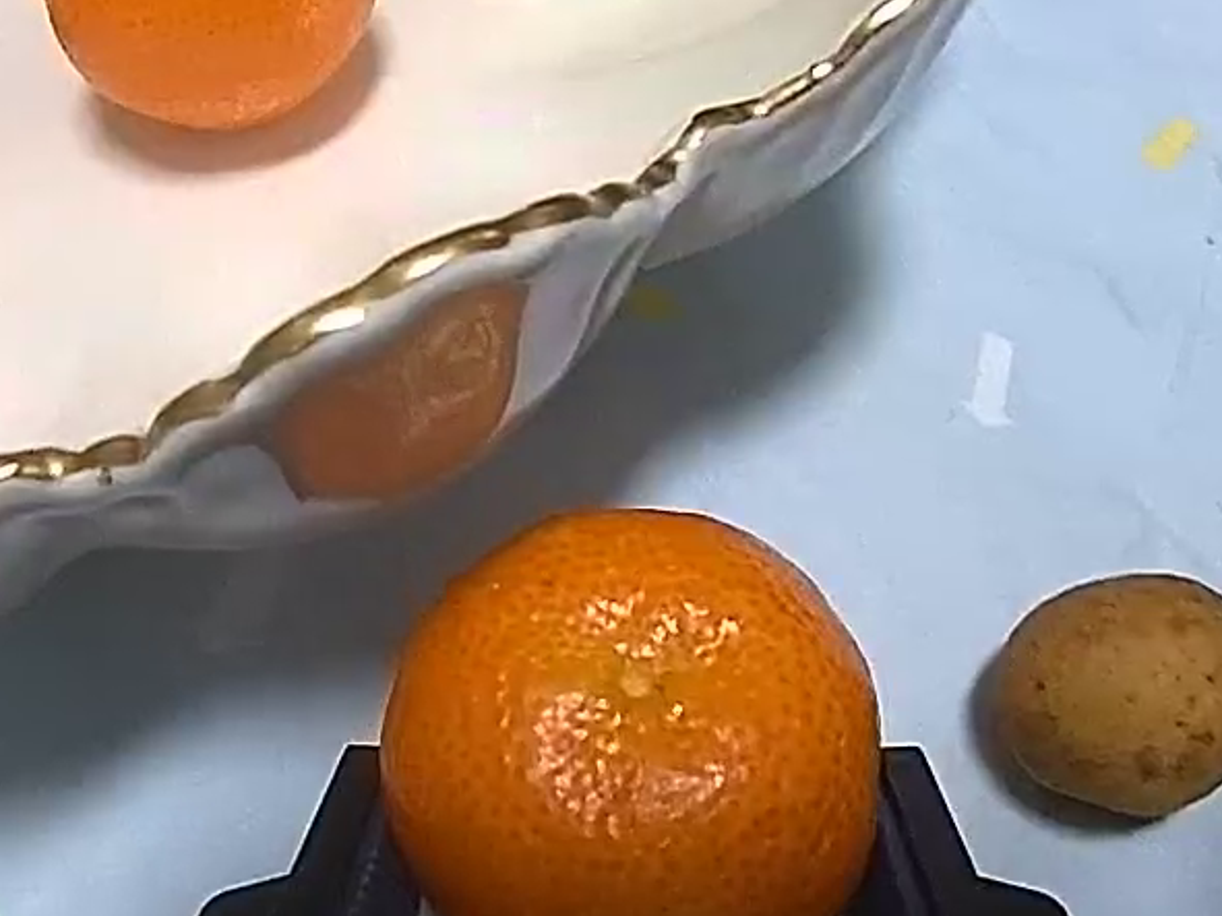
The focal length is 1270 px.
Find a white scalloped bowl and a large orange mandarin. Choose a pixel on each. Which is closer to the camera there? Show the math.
White scalloped bowl: at (42, 336), depth ≈ 15.2 cm
Large orange mandarin: at (627, 728), depth ≈ 9.6 cm
Comparison: 9.6 < 15.2
Answer: large orange mandarin
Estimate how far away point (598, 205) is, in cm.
8.1
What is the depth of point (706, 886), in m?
0.094
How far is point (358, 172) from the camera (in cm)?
16.8
